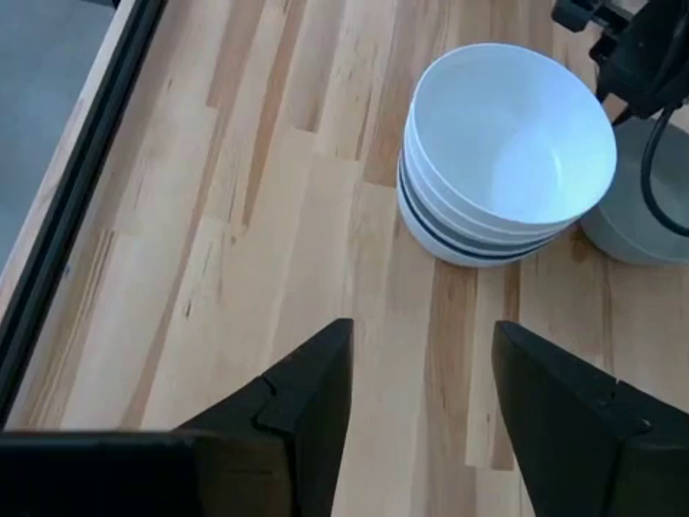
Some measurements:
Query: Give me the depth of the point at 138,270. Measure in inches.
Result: 16.7
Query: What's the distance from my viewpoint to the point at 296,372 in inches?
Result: 3.0
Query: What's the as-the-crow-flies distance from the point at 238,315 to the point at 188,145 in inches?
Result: 7.0
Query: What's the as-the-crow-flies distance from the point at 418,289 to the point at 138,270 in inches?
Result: 9.9
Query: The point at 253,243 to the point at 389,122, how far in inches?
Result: 7.6
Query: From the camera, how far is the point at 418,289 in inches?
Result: 17.2
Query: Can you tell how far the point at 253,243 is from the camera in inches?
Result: 17.3
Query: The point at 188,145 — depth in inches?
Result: 18.4
